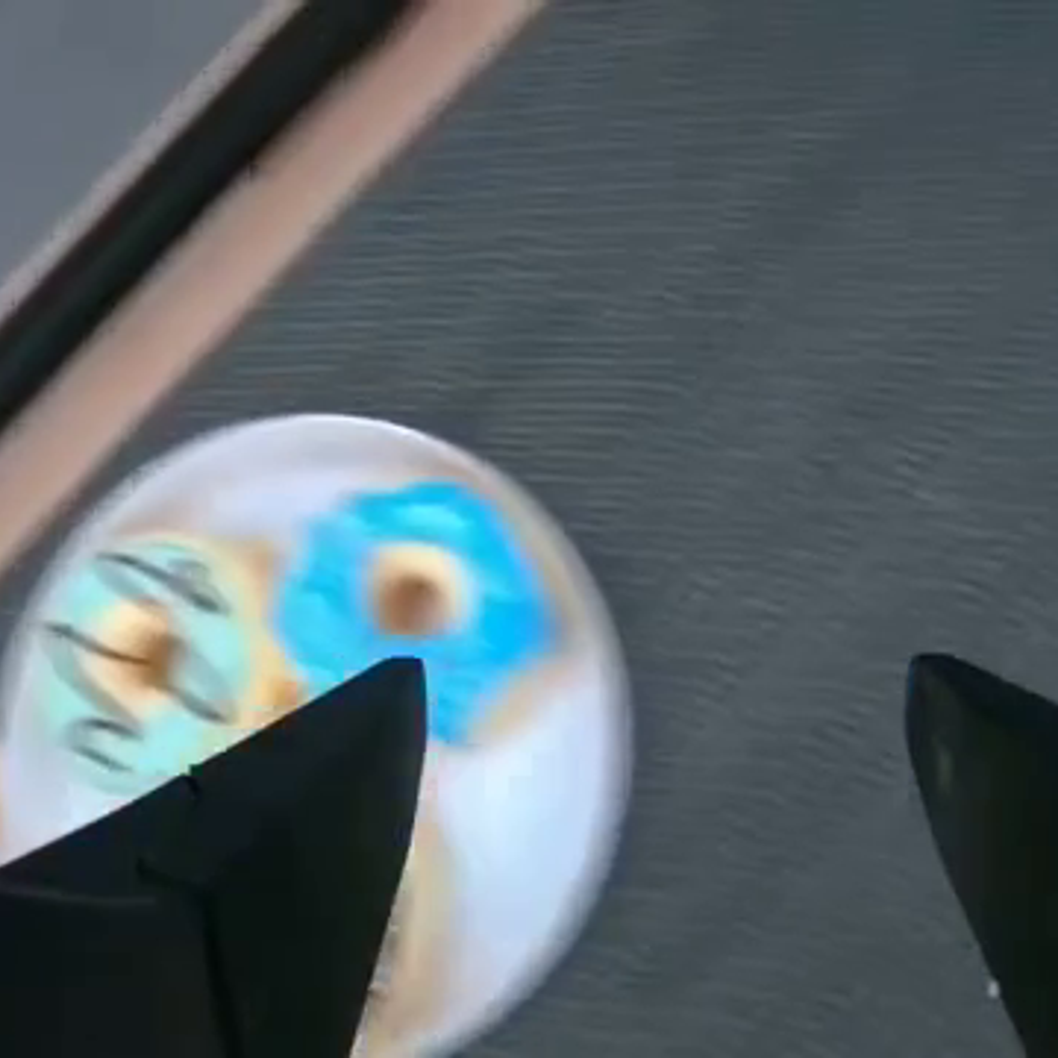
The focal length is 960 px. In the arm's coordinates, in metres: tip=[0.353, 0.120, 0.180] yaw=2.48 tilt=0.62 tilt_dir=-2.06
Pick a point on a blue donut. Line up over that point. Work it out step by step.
Blue donut: at (439, 515)
Spot straight below the gripper: (701, 759)
Gap right in the image ≈ -0.076 m
Gap up in the image ≈ 0.071 m
Image right, in the arm's axes = (cos(yaw), sin(yaw)) = (cos(2.48), sin(2.48)) = (-0.789, 0.614)
Image up, in the arm's axes = (-sin(yaw), cos(yaw)) = (-0.614, -0.789)
Move = gap right × image right + gap up × image up = -0.076 × (-0.789, 0.614) + 0.071 × (-0.614, -0.789) = (0.016, -0.103) m
Target = tip + move = (0.353, 0.120) + (0.016, -0.103) = (0.369, 0.017) m
Distance to move = √(0.016² + (-0.103)²) = 0.104 m
Already lined up (within 0.02 m)? 0.104 ≥ 0.02, so no
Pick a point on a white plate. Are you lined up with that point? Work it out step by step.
White plate: at (530, 792)
Spot straight below the gripper: (701, 759)
Gap right in the image ≈ -0.051 m
Gap up in the image ≈ -0.009 m
Image right, in the arm's axes = (cos(yaw), sin(yaw)) = (cos(2.48), sin(2.48)) = (-0.789, 0.614)
Image up, in the arm's axes = (-sin(yaw), cos(yaw)) = (-0.614, -0.789)
Move = gap right × image right + gap up × image up = -0.051 × (-0.789, 0.614) + (-0.009) × (-0.614, -0.789) = (0.046, -0.024) m
Target = tip + move = (0.353, 0.120) + (0.046, -0.024) = (0.399, 0.096) m
Distance to move = √(0.046² + (-0.024)²) = 0.052 m
Lined up (within 0.02 m)? 0.052 ≥ 0.02, so no
